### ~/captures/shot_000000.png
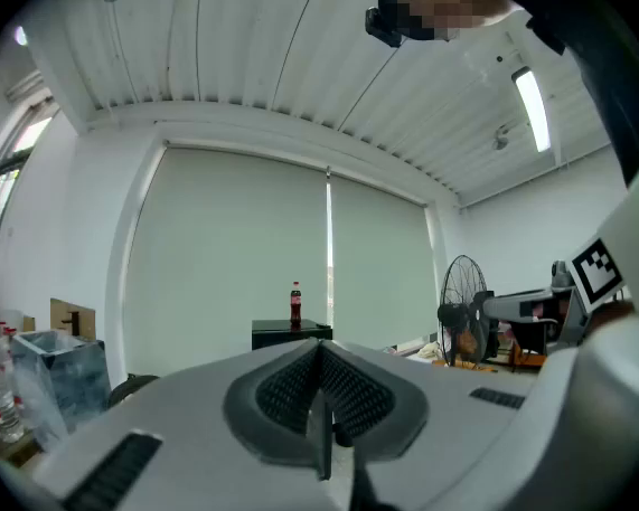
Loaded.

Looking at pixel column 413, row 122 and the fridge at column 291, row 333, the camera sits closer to the fridge at column 291, row 333.
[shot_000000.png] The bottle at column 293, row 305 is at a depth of 0.89 meters.
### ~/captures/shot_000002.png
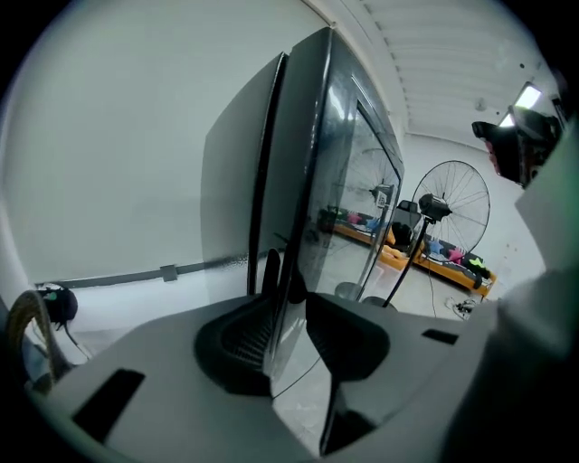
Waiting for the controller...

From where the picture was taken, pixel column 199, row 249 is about 0.64 meters away.
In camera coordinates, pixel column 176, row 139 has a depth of 0.38 meters.
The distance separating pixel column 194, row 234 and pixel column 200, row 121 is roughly 0.51 meters.
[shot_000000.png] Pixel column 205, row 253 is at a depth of 1.14 meters.
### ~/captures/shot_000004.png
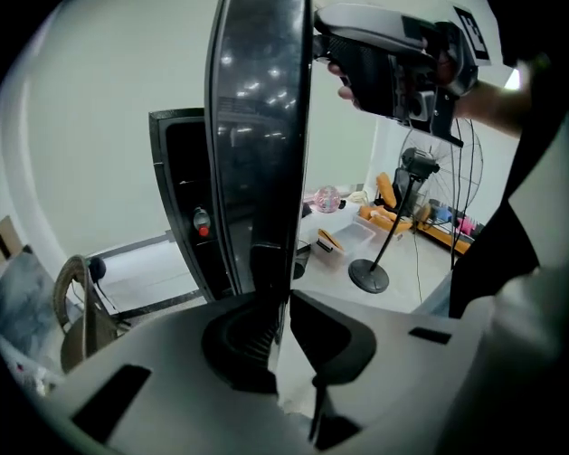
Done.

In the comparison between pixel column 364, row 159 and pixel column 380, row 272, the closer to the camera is pixel column 380, row 272.
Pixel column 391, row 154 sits 1.60 meters from the camera.
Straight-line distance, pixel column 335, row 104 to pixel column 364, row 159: 0.97 meters.
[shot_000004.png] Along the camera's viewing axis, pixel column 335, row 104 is 0.97 meters out.
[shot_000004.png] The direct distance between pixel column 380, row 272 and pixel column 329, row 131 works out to 1.42 meters.
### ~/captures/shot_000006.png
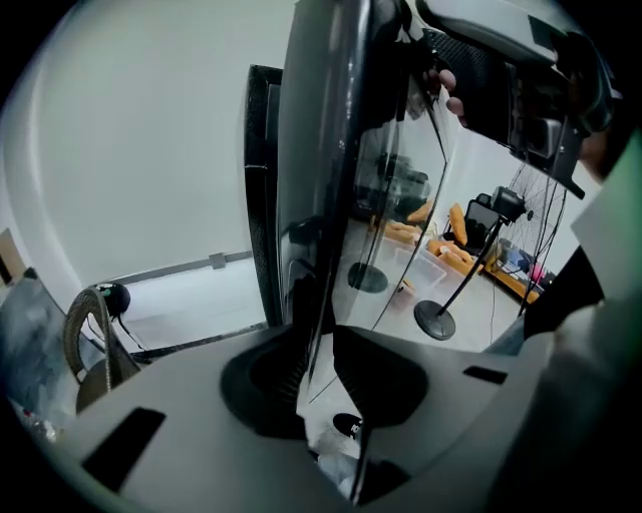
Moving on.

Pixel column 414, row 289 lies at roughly 0.99 meters from the camera.
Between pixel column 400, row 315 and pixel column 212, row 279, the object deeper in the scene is pixel column 400, row 315.
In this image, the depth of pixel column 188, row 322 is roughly 0.56 meters.
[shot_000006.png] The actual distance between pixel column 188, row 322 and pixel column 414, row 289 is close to 1.38 meters.
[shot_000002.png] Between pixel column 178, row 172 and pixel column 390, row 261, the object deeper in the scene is pixel column 390, row 261.
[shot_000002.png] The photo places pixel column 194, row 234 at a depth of 0.59 meters.
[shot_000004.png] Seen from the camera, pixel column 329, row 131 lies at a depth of 1.10 meters.
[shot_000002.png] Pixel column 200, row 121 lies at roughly 0.40 meters from the camera.
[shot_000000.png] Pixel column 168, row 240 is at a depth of 1.03 meters.
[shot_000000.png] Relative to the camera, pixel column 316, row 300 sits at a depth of 1.40 meters.
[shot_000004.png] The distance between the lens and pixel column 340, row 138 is 1.22 meters.
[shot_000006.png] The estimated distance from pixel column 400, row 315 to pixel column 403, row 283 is 0.28 meters.
